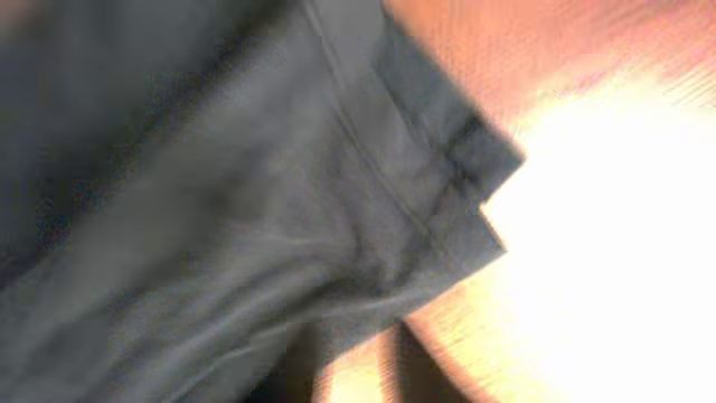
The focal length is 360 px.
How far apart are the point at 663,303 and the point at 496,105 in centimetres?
13.5

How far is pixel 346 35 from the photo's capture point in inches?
6.50

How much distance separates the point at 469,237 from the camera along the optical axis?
182mm

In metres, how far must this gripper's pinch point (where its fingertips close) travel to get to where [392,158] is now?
0.10

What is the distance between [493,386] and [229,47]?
0.22m

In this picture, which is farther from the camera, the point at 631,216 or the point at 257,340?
the point at 257,340

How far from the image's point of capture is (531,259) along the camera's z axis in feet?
0.60

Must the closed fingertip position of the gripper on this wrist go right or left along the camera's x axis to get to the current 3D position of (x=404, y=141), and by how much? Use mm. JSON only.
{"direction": "right", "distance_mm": 24}

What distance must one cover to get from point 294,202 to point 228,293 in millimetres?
64

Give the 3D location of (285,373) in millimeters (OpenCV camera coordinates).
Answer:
(-12, 30, 64)

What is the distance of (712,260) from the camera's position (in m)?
0.18

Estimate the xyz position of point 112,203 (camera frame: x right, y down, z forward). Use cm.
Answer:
(-12.7, 0.2, 18.9)

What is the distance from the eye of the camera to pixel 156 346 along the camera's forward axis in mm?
206

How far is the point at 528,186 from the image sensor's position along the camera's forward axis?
0.17 m

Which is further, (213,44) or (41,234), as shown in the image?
(41,234)

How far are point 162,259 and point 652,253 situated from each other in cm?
25.2

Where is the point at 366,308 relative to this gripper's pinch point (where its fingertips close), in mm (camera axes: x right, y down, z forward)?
(6, 22, 98)

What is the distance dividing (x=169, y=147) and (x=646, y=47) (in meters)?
0.23

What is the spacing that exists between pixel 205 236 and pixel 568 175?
184mm

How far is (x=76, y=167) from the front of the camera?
186mm

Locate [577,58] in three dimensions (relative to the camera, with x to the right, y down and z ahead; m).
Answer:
(0.100, -0.064, 0.162)

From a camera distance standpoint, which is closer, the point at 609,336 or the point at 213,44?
the point at 213,44

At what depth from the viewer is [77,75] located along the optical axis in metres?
0.18

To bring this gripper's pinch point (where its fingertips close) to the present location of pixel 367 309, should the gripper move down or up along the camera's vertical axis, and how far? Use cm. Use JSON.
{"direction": "down", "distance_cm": 2.3}

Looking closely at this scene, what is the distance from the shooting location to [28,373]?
21.5 cm
